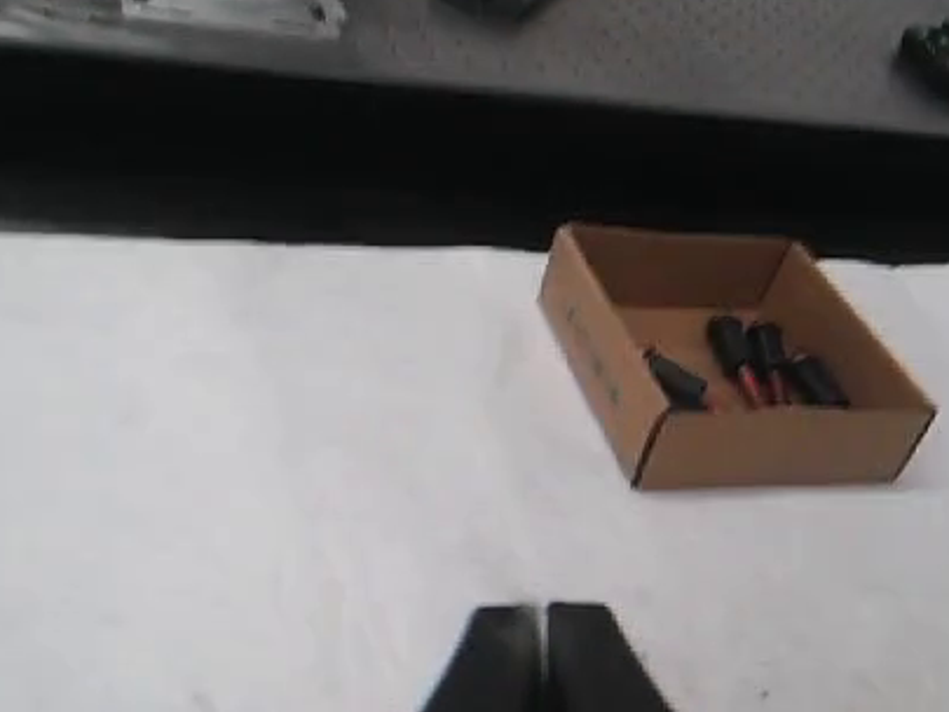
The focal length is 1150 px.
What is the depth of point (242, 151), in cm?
68.4
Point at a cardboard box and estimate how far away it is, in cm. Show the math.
Position in the image: (788, 448)
Edge pixels: (566, 352), (911, 379)
Span in the image = √((911 − 566)² + (379 − 352)²) = 346 px
Real span ≈ 17.0 cm
Depth = focal length × real span / span in the image = 1150 × 17.0 / 346 = 56.5 cm
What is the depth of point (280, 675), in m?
0.400
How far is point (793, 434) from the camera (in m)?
0.533
